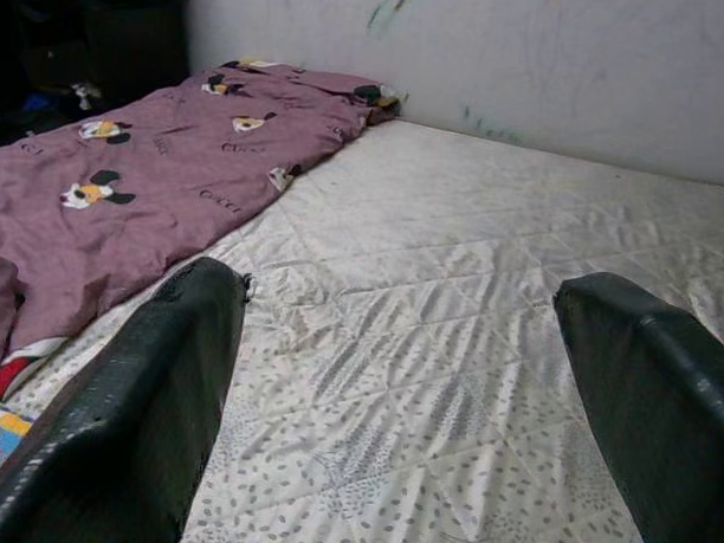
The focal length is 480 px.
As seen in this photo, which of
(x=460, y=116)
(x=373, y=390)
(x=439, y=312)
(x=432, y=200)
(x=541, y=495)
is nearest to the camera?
(x=541, y=495)

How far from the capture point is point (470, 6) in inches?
47.34

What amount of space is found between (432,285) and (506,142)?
0.74 meters

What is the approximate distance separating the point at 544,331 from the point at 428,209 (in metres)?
0.36

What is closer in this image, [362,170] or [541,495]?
[541,495]

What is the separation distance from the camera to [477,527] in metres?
0.44

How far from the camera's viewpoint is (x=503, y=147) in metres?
1.26

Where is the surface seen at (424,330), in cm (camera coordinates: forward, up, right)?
(66.0, -8.1, 8.4)

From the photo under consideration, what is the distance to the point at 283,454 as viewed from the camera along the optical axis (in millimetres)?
490

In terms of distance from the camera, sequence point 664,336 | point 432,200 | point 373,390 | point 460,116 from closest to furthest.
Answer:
point 664,336
point 373,390
point 432,200
point 460,116

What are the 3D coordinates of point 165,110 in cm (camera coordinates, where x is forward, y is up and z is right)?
(123.5, 41.4, -50.7)

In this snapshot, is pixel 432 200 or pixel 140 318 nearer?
pixel 140 318

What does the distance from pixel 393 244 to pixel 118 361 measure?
30.68 inches

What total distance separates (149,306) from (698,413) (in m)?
0.08

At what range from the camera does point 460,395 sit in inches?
22.44

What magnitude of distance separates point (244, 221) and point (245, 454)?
1.548ft

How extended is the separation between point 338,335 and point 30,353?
361mm

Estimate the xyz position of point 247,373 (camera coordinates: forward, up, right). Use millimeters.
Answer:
(575, -121, -136)

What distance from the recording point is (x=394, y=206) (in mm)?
947

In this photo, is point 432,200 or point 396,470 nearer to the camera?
point 396,470

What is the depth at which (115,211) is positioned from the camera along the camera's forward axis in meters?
0.83

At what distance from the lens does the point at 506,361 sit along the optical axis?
622 millimetres

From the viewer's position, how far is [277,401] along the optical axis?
545 millimetres
